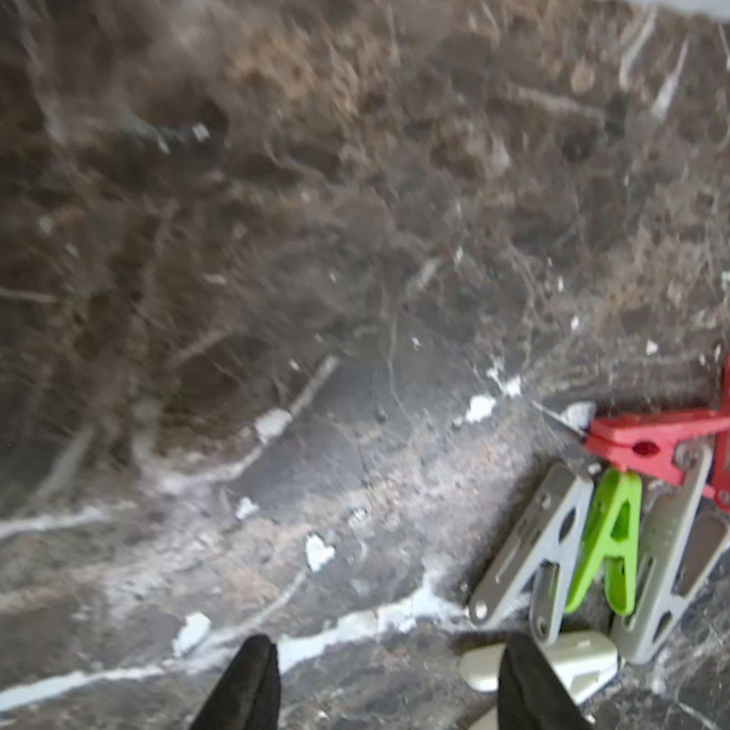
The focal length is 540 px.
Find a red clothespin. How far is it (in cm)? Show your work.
Position in the image: (636, 445)
Edge pixels: (658, 414), (664, 479)
Size in the image = sqrt((664 - 658)^2 + (479 - 414)^2) = 65 px
True size ≈ 2.1 cm
Depth = focal length * true size / size in the image = 540 * 2.1 / 65 = 17.4 cm
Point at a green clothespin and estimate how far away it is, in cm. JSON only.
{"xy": [609, 545], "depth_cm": 18.0}
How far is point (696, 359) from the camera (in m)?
0.193
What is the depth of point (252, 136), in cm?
13.1
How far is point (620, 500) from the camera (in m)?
0.180
